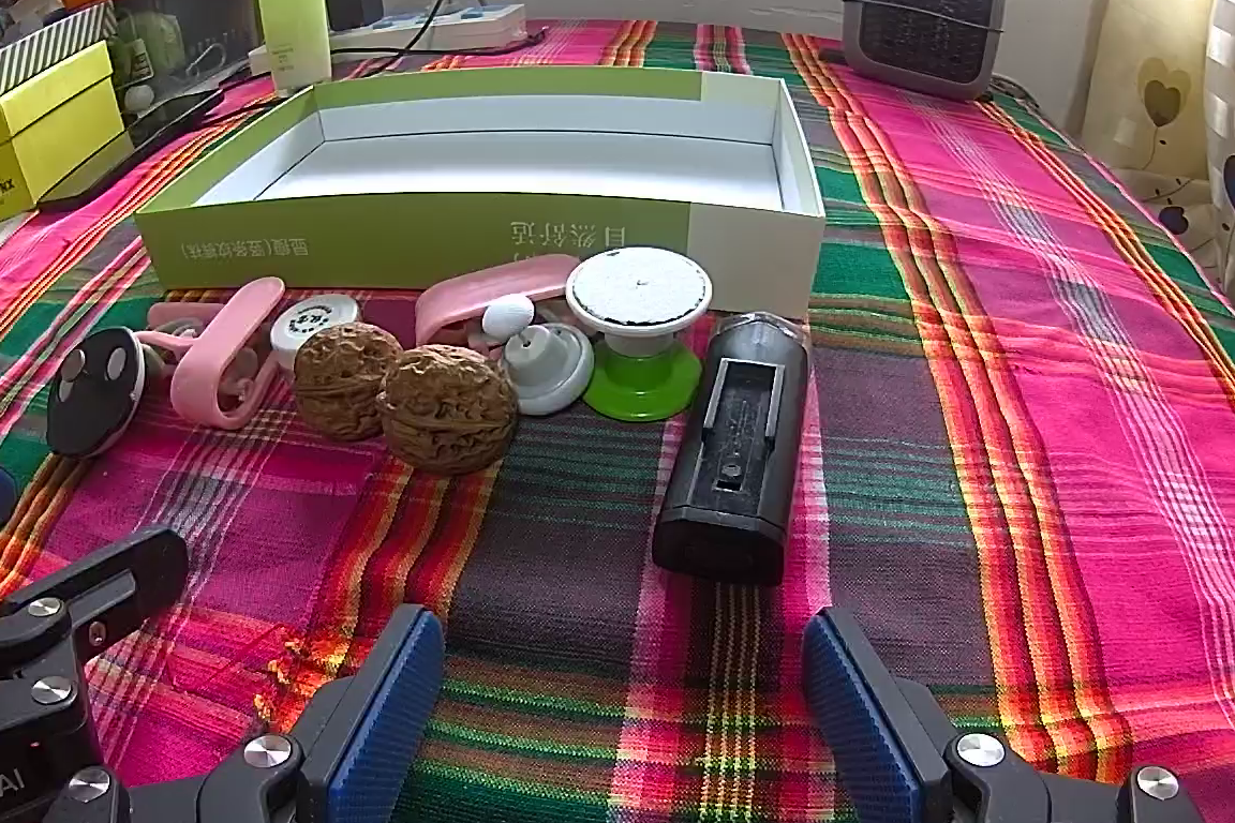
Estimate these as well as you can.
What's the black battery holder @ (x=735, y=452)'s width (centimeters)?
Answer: Something like 2.4 cm.
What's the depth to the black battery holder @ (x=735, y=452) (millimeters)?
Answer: Depth: 130 mm.
